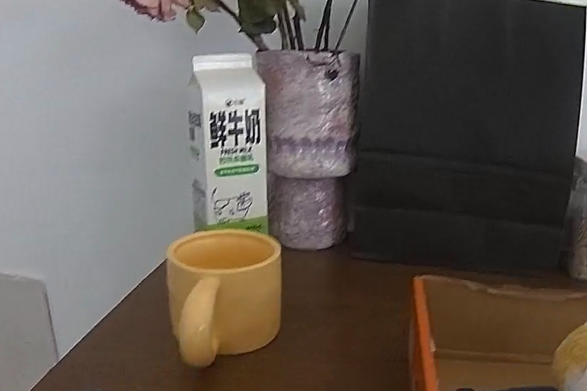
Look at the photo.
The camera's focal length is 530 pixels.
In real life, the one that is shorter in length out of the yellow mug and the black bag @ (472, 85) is the yellow mug.
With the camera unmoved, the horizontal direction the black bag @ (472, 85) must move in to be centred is left.
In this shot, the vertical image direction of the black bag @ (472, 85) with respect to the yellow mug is up.
